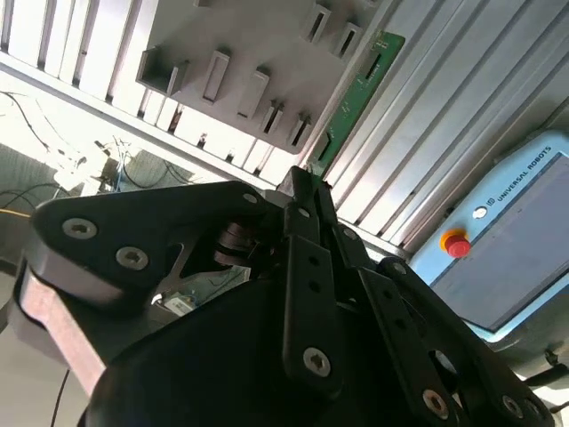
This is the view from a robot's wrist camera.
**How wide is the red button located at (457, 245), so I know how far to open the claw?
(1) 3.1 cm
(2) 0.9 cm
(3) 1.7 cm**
(1)

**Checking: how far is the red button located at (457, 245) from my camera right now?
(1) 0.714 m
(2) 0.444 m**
(2)

